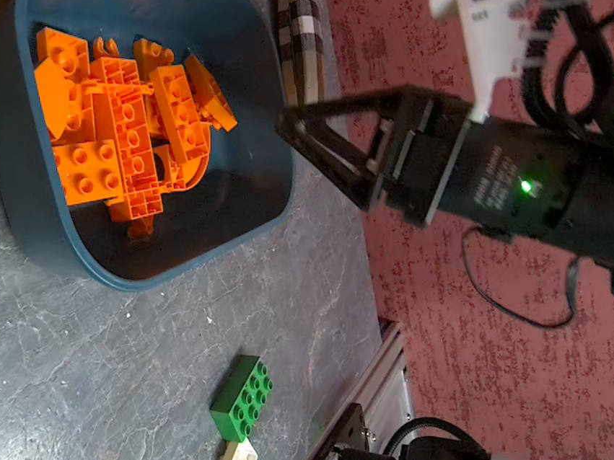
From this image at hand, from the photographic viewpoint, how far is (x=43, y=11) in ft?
0.813

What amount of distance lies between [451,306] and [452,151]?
558mm

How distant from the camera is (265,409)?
18.28 inches

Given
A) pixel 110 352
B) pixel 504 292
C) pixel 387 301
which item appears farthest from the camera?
pixel 387 301

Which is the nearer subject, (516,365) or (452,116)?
(452,116)

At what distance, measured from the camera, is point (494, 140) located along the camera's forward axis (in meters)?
0.303

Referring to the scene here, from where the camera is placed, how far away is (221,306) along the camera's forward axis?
414 millimetres

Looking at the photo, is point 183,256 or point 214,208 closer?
point 183,256

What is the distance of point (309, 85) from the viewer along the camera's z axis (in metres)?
0.538

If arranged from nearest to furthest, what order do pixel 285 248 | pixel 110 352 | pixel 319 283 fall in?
pixel 110 352 → pixel 285 248 → pixel 319 283

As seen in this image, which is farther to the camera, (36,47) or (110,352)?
(110,352)

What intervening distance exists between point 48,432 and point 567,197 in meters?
0.303

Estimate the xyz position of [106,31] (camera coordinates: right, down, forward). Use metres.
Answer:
(-0.134, -0.127, 0.307)

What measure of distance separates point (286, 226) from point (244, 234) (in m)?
0.203

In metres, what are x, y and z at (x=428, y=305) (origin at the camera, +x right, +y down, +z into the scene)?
(0.170, 0.109, 0.824)

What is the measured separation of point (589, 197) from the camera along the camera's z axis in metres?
0.298

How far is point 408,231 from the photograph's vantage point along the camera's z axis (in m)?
0.804

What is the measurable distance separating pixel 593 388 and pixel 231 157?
0.604 meters

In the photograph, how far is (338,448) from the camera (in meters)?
0.560

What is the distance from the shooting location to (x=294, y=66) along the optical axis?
21.13 inches

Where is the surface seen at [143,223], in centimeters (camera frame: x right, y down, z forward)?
(-10.6, -0.4, 30.3)

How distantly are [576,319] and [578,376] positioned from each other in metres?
0.077

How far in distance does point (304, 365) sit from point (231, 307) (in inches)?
5.93
